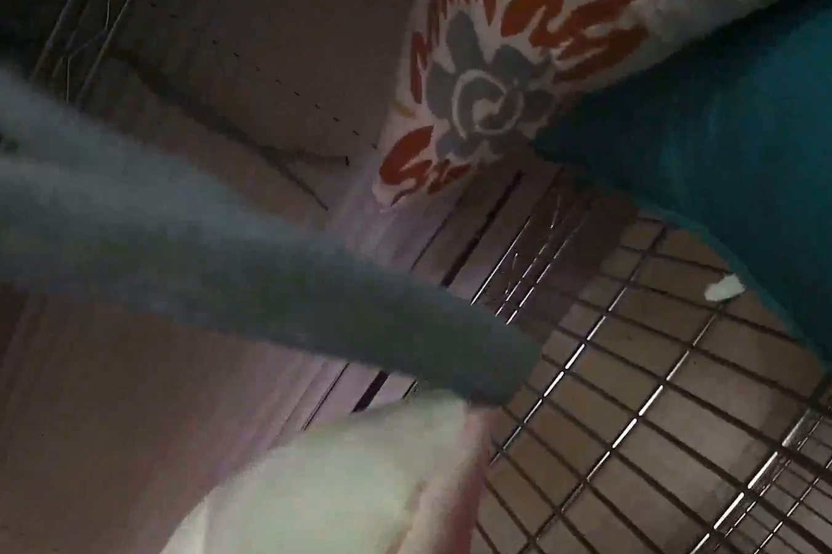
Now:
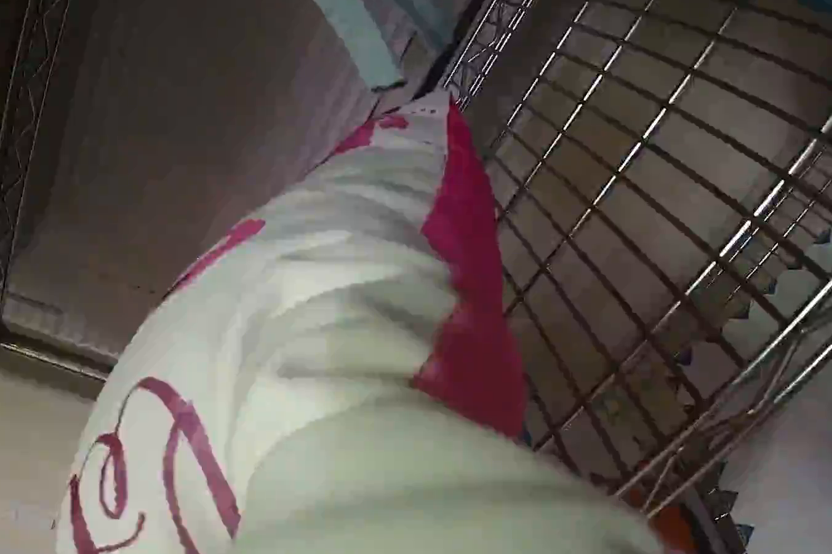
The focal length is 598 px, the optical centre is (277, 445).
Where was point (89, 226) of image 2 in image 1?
[6, 486]
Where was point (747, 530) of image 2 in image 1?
out of view
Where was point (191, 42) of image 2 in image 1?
[139, 317]
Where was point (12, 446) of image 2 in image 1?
out of view
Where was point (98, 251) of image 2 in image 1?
[13, 513]
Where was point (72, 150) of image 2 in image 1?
out of view
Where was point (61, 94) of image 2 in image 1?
out of view
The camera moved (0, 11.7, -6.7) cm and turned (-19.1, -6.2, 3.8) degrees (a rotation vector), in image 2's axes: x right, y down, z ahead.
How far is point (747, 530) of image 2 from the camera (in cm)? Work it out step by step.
Match in image 1: out of view, so can't triangulate
Depth by eye ≈ 46.8 cm
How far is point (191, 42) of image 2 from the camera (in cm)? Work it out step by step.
Match in image 1: (139, 317)
Lens distortion: too large to triangulate
Depth by eye ≈ 60.4 cm
